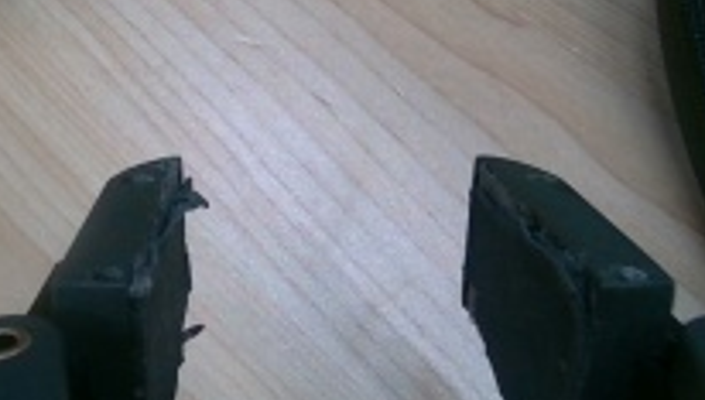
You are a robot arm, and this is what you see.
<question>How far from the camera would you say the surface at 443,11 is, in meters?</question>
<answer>0.184m</answer>
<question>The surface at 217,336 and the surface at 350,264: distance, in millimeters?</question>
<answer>31mm</answer>
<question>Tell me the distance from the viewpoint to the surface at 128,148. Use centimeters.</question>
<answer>16.8cm</answer>
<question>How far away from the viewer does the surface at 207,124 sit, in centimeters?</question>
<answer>17.1cm</answer>
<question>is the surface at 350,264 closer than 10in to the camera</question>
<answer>yes</answer>
